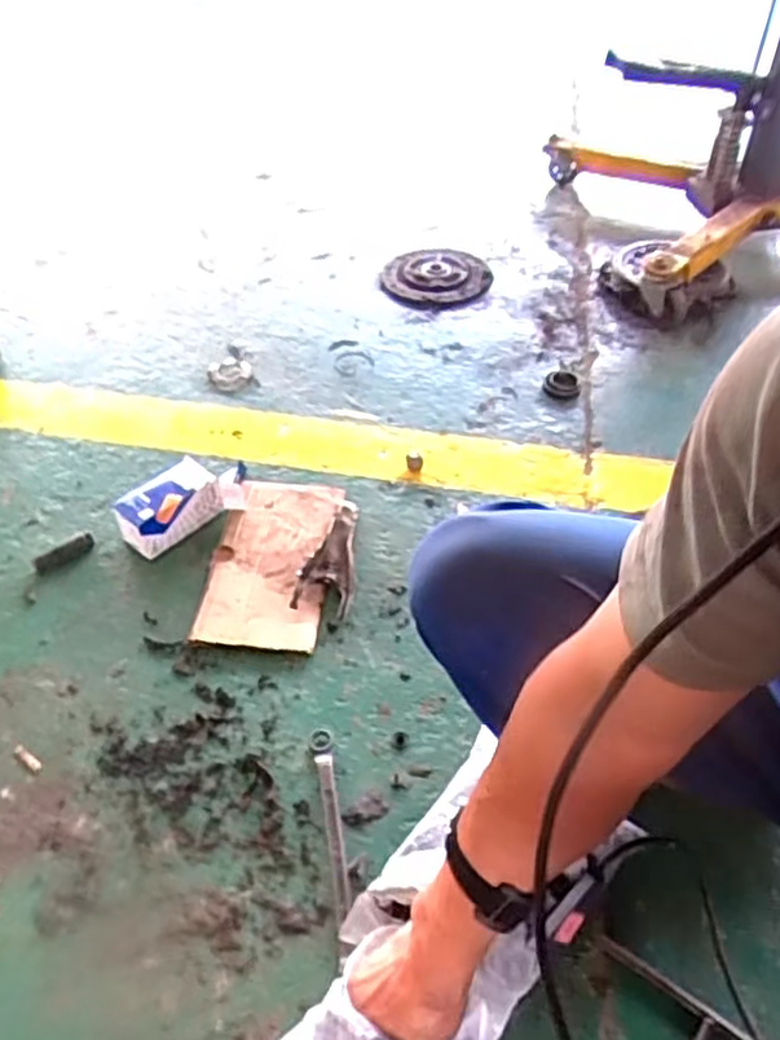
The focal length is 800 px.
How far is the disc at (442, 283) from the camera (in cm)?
148.6
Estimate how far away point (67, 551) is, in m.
0.99
